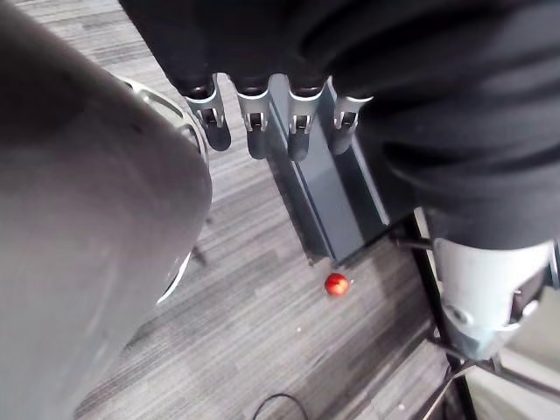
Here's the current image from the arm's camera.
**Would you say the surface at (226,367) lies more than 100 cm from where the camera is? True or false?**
False.

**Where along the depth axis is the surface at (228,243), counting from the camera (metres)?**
The depth is 0.638 m.

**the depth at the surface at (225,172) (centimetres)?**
It's roughly 62.9 cm from the lens.

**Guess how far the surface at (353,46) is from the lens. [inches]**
The surface at (353,46) sits about 2.2 in away.

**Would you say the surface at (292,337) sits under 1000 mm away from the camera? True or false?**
True.

